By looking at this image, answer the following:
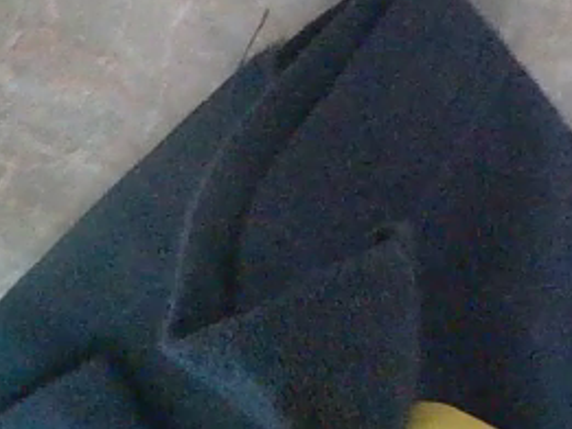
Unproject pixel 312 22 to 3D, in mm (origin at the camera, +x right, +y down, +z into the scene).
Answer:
(5, -39, 172)

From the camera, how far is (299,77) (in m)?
0.17

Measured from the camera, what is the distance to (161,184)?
0.18 metres

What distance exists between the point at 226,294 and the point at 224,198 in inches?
0.78

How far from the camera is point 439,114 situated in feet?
0.57

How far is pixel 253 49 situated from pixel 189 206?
35 millimetres

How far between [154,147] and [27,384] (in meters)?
0.06

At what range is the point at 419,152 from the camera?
0.572ft

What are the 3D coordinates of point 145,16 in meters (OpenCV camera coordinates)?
(-0.028, -0.040, 0.175)

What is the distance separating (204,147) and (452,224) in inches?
2.11

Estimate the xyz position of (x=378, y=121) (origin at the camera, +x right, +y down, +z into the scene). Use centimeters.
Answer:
(1.9, -1.9, 17.3)

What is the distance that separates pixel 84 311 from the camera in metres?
0.19

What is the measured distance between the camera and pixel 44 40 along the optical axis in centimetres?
17.9

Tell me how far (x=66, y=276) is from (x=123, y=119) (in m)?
0.04

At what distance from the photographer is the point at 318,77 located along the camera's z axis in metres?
0.17

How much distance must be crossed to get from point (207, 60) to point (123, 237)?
4.2cm

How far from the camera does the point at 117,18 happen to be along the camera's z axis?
0.18 metres

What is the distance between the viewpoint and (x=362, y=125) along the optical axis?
0.567 ft
